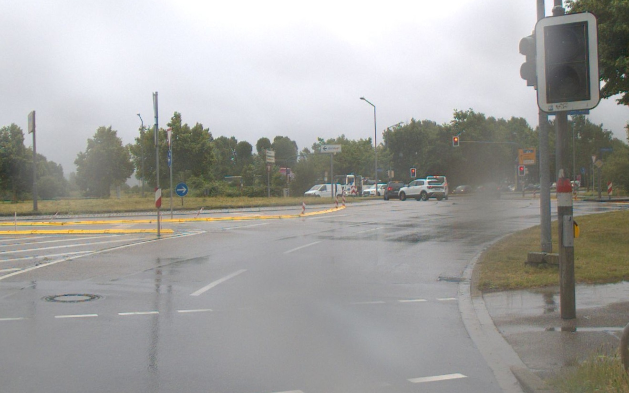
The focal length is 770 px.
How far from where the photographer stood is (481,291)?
1093 centimetres

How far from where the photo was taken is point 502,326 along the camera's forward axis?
327 inches

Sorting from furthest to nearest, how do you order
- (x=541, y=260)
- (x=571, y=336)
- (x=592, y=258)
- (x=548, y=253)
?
(x=548, y=253) → (x=592, y=258) → (x=541, y=260) → (x=571, y=336)

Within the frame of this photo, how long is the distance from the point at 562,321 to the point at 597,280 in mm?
3333

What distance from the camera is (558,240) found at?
17397mm

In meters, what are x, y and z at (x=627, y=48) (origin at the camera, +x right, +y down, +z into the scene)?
(6.65, -2.99, 16.55)

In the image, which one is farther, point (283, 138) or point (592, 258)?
point (283, 138)

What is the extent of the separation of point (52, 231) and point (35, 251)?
5240 millimetres

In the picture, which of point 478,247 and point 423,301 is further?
point 478,247

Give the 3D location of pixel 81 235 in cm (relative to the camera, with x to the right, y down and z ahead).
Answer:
(-640, 102, 2096)

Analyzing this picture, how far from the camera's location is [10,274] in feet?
40.1

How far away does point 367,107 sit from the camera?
45.7m

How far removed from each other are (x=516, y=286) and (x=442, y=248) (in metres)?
6.03

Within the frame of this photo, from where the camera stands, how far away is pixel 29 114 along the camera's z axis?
31.8 metres

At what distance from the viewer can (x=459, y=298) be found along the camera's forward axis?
10455 millimetres

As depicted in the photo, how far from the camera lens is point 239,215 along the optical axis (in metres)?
31.0

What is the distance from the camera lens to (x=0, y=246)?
681 inches

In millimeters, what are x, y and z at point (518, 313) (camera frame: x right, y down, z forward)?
(2351, 1289, 9005)

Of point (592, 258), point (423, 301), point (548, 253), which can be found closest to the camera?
point (423, 301)

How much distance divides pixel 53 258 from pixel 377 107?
1269 inches

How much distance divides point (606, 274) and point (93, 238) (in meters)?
13.0

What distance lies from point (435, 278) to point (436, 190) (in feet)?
155

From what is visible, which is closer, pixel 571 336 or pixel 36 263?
pixel 571 336
